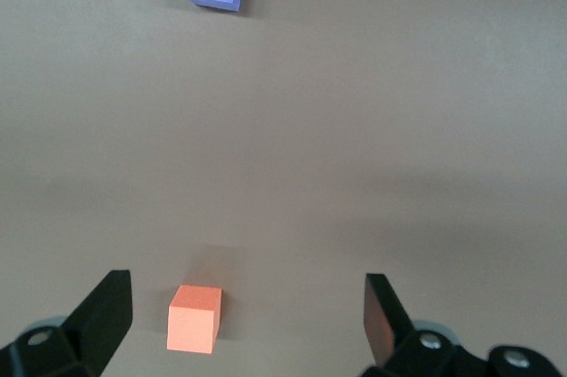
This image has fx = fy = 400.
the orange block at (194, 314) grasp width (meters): 0.07
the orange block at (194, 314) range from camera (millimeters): 524
